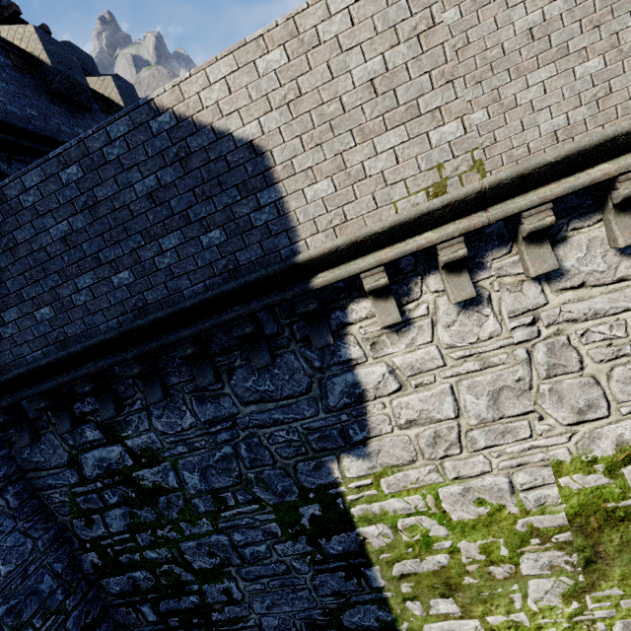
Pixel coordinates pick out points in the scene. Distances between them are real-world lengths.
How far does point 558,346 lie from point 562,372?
0.39 m

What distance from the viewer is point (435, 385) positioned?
15.4 feet

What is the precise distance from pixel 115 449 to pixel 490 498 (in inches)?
256

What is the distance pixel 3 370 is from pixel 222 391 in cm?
357

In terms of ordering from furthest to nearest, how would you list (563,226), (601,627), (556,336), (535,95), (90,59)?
(90,59), (601,627), (556,336), (563,226), (535,95)

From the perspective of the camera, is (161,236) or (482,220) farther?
(161,236)

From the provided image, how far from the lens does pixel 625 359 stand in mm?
4230

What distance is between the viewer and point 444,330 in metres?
4.49

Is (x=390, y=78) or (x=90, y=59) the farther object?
(x=90, y=59)

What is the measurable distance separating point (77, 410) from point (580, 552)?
8.77m

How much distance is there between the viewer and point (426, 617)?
223 inches

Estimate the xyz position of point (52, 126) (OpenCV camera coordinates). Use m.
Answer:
(-7.72, -5.54, 9.27)

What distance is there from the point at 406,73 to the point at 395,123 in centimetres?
50

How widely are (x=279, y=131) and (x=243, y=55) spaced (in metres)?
0.90

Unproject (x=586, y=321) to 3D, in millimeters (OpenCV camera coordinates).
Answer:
(3599, 85, 4195)

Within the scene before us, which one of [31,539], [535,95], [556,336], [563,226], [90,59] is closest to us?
[535,95]

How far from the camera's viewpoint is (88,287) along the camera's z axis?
4.58 metres

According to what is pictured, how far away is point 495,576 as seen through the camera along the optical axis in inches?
208

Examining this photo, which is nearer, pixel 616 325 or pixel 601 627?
pixel 616 325

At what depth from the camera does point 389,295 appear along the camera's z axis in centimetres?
436

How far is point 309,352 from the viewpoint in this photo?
15.9 feet

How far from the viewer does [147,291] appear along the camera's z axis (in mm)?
4461

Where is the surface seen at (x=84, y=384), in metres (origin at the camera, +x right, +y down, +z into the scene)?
(-3.78, 1.12, 5.16)
